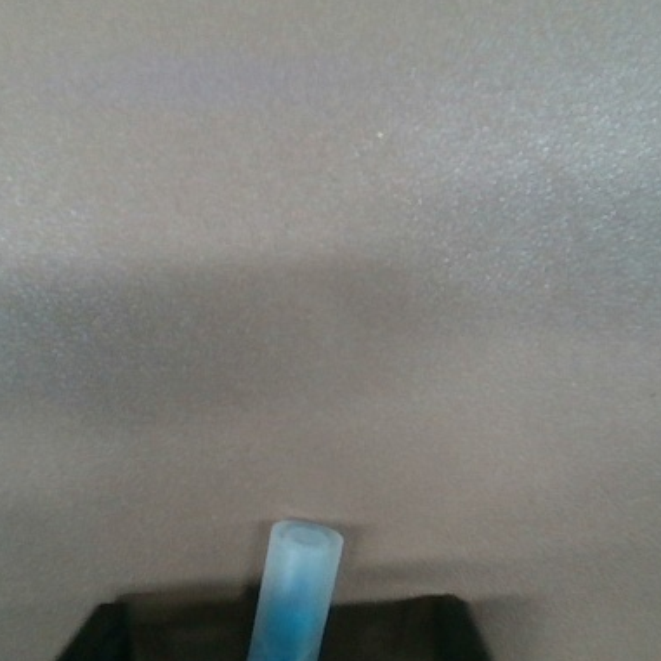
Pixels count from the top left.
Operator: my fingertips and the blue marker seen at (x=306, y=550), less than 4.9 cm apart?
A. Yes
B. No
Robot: A.
